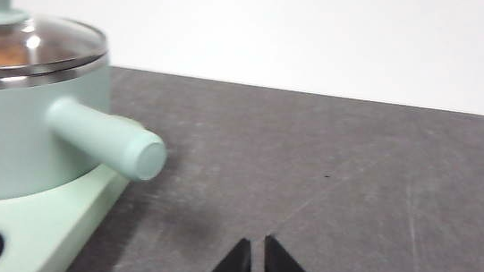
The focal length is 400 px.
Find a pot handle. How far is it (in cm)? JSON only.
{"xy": [114, 140], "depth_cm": 24.4}
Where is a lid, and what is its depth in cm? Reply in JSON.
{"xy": [7, 41], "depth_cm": 26.6}
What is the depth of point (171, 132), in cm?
52.8
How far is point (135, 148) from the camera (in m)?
0.238
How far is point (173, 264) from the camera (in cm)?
32.2
